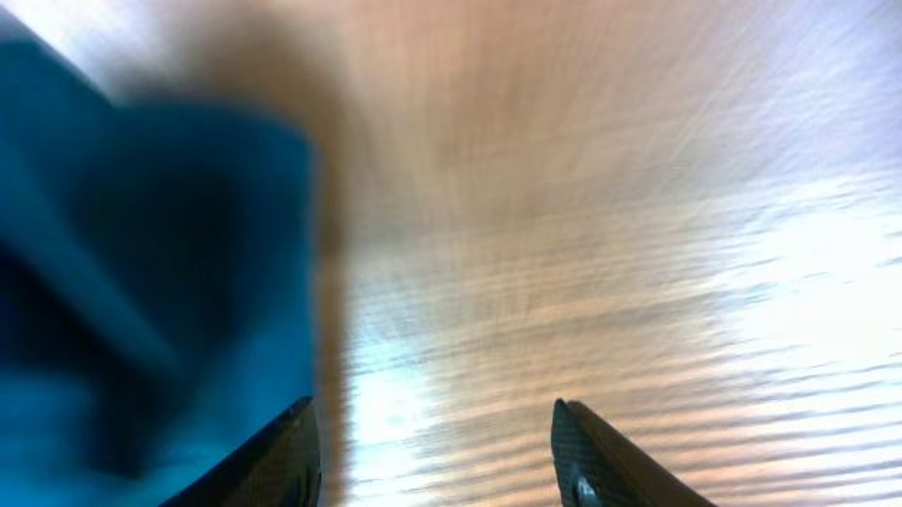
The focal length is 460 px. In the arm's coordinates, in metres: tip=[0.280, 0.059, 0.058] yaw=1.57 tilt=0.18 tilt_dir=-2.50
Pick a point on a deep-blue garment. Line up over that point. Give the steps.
Deep-blue garment: at (158, 220)
Where the gripper would land: (468, 297)
Offset right in the image ~ -0.112 m
Offset up in the image ~ 0.025 m
Image right, in the arm's axes = (cos(yaw), sin(yaw)) = (cos(1.57), sin(1.57)) = (0.001, 1.000)
Image up, in the arm's axes = (-sin(yaw), cos(yaw)) = (-1.000, 0.001)
Move = offset right * image right + offset up * image up = -0.112 * (0.001, 1.000) + 0.025 * (-1.000, 0.001) = (-0.025, -0.112) m
Target = tip + move = (0.280, 0.059) + (-0.025, -0.112) = (0.255, -0.053) m
Length of the move = sqrt((-0.025)**2 + (-0.112)**2) = 0.115 m
Lined up already (within 0.02 m)? 0.115 >= 0.02, so no
